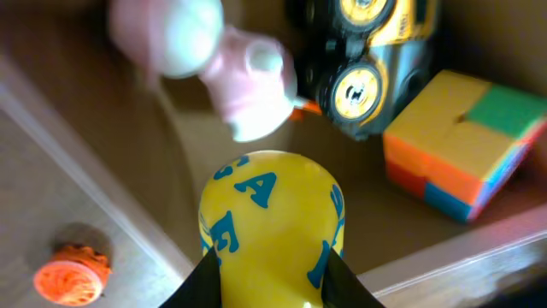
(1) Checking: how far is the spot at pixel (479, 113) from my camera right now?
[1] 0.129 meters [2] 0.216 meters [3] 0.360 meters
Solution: [1]
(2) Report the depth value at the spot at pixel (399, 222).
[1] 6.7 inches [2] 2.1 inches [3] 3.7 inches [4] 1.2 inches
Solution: [1]
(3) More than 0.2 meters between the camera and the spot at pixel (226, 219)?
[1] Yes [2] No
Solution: [2]
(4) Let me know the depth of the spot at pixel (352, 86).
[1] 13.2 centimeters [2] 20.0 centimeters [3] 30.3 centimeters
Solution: [1]
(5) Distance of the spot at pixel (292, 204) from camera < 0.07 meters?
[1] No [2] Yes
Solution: [1]
